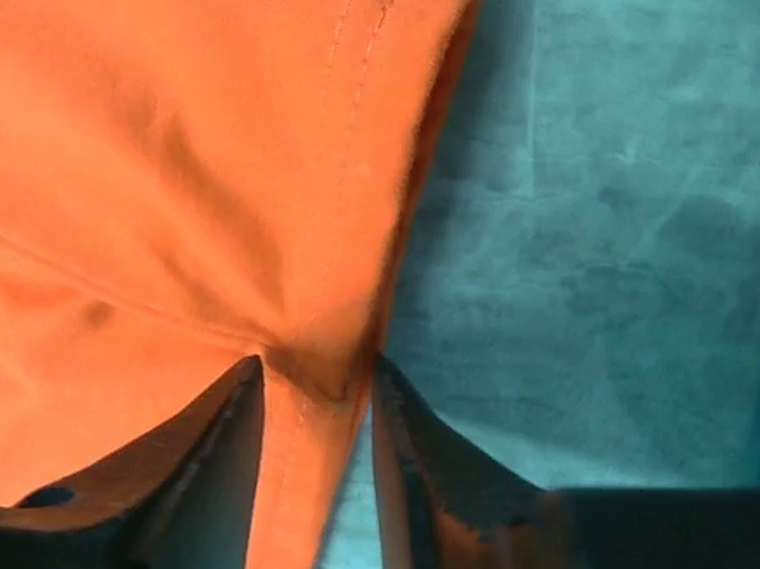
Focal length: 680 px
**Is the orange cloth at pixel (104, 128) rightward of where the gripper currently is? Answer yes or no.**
no

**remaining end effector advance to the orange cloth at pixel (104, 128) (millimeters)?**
38 mm along the approach axis.

